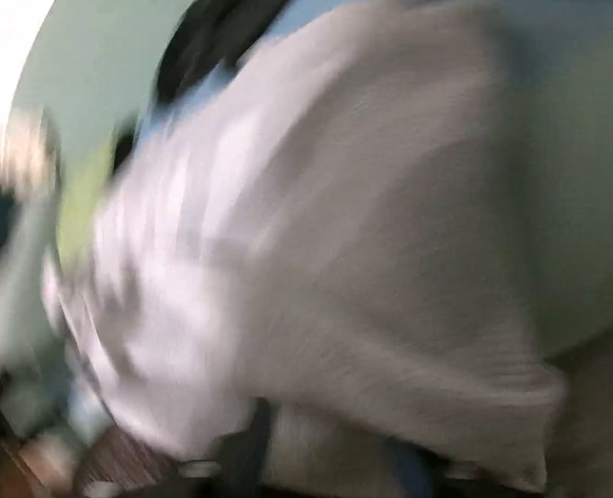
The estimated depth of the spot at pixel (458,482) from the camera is sixty-one millimetres.
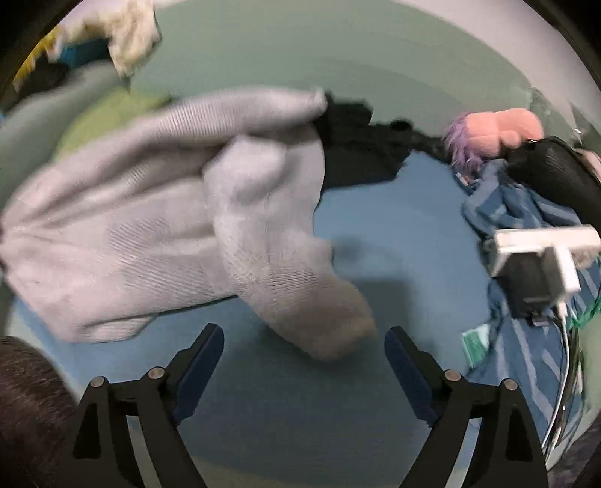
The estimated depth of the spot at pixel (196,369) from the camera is seventy-seven millimetres.
